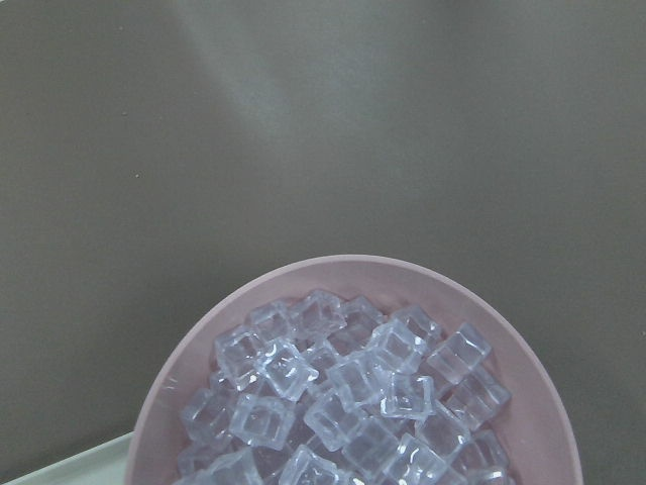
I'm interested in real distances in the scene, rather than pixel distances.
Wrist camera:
Give an estimate of the distance between the spot at x=533, y=151 and the spot at x=540, y=128. Answer: approx 2.4 centimeters
Quick one: depth of the spot at x=97, y=379? Answer: That's 30.3 centimeters.
Depth reading at the spot at x=35, y=160? Answer: Its depth is about 35.3 centimeters.
what is distance between the spot at x=35, y=160 and the spot at x=97, y=379 Answer: Best guess: 17.4 centimeters.
What depth would a depth sensor at the camera report for the spot at x=540, y=128? Answer: 39.1 centimeters from the camera.
